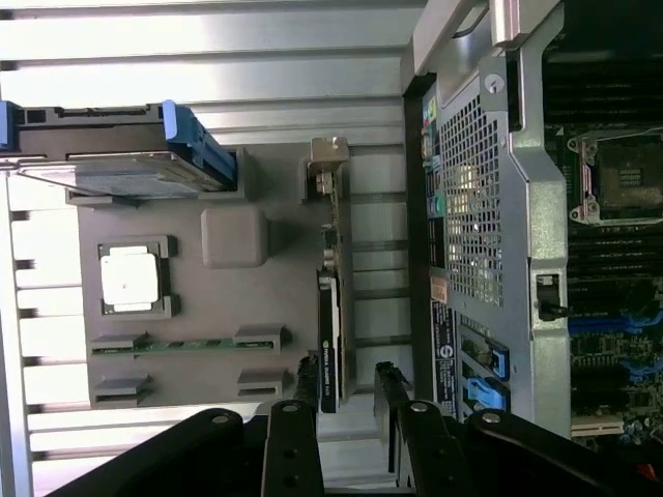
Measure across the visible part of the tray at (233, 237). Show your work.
Physical size ≈ 18.7 cm
Edge pixels: (82, 284), (315, 269)
Size in the image = √((315 − 82)² + (284 − 269)²) = 233 px
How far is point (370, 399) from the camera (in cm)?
34.2
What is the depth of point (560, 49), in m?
0.301
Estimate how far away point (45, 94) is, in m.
0.328
